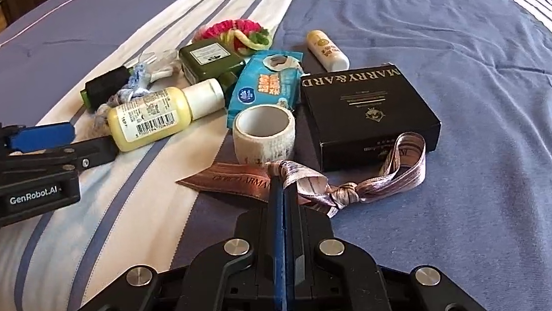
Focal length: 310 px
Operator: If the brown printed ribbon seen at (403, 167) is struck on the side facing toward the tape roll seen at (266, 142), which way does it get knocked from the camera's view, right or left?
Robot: right
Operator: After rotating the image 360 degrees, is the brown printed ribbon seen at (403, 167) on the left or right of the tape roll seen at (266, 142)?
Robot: right
